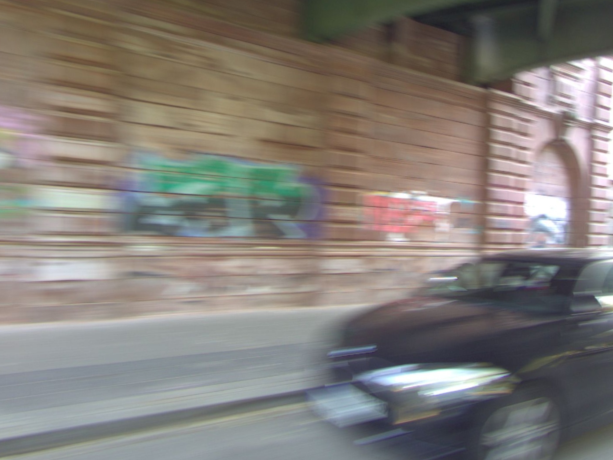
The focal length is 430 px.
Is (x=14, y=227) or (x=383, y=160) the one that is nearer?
(x=14, y=227)

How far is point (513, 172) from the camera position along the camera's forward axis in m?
10.1

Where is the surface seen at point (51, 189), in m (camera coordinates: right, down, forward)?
(-3.30, -0.49, 5.78)

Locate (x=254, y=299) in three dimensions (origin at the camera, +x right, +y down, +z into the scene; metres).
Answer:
(-0.86, 1.09, 7.15)

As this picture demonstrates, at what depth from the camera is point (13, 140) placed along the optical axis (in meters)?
5.66

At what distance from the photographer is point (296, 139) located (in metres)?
7.46

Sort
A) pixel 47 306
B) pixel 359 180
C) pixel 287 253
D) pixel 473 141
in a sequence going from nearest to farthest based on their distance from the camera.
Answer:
pixel 47 306
pixel 287 253
pixel 359 180
pixel 473 141

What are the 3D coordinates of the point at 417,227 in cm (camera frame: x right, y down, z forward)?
(230, -5, 884)

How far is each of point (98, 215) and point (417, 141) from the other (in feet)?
19.5

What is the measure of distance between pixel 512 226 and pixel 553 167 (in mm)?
2846

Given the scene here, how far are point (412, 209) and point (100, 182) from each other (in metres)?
5.68

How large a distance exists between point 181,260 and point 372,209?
366 cm

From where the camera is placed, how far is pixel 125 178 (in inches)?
249

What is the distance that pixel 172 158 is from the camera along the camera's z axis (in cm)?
658

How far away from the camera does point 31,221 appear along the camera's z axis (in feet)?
19.1

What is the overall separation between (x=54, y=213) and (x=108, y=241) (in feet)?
2.39

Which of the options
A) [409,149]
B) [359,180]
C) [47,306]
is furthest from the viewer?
[409,149]

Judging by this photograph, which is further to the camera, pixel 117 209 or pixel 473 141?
pixel 473 141

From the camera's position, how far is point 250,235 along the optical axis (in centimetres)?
719

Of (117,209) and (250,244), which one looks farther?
(250,244)

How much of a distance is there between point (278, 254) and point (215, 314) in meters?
1.41

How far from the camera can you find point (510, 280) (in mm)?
4584

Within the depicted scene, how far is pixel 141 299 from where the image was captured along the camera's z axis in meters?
6.31
